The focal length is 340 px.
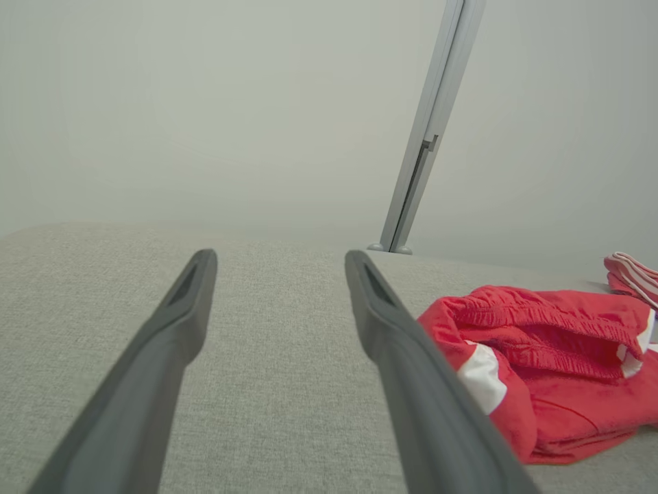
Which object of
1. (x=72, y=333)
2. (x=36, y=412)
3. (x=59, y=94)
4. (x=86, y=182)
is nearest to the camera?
(x=36, y=412)

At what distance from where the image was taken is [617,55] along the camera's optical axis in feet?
2.185

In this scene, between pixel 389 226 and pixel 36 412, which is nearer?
pixel 36 412

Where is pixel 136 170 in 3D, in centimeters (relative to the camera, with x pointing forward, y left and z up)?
(69.0, 42.2, 16.8)

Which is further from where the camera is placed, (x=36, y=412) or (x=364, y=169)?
(x=364, y=169)

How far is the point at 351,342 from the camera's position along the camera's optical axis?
0.306 m

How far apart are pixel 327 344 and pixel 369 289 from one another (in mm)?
226

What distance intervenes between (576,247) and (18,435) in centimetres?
104.9

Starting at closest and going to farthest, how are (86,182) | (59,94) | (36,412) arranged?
(36,412), (59,94), (86,182)

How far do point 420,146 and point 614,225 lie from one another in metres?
0.518

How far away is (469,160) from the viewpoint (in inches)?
29.32

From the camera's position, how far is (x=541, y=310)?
0.975 ft

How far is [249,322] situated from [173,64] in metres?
0.560

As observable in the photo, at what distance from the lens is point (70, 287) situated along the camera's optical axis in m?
0.304

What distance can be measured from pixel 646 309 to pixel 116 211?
886mm

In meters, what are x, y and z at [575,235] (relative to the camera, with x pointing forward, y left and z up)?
(0.852, -0.582, 0.028)

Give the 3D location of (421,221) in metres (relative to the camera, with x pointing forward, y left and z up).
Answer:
(0.807, -0.211, 0.060)

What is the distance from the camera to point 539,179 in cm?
77.7

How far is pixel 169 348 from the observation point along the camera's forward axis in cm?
6.9

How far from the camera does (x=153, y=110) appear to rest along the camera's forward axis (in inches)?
25.00

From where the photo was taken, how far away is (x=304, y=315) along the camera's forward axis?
32.7 centimetres

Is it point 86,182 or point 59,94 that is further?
point 86,182

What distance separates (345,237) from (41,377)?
2.116ft
